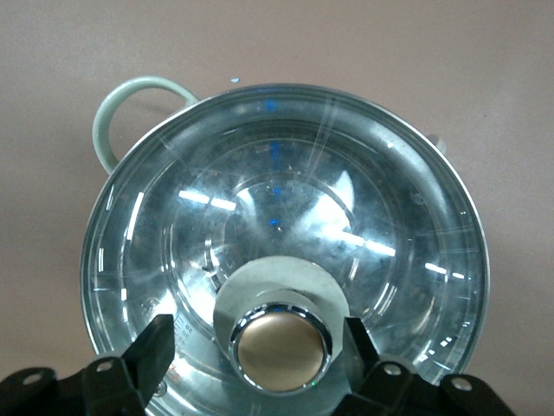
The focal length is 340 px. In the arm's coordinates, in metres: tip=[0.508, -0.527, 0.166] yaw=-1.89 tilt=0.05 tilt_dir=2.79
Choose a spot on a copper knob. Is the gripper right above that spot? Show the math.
Copper knob: pixel (281, 347)
Going straight down, the gripper lands at: (258, 338)
Error right in the image ≈ 0.011 m
Error up in the image ≈ 0.009 m (measured parallel to the ground, though from here the point appears below the landing spot)
Image right, in the arm's axes = (cos(yaw), sin(yaw)) = (cos(-1.89), sin(-1.89)) = (-0.314, -0.949)
Image up, in the arm's axes = (-sin(yaw), cos(yaw)) = (0.949, -0.314)
Move = error right × image right + error up × image up = 0.011 × (-0.314, -0.949) + 0.009 × (0.949, -0.314) = (0.005, -0.013) m
New position = tip + move = (0.508, -0.527) + (0.005, -0.013) = (0.513, -0.540) m
Length of the move = √(0.005² + (-0.013)²) = 0.014 m
Lined up (within 0.02 m)? 0.014 < 0.02, so yes
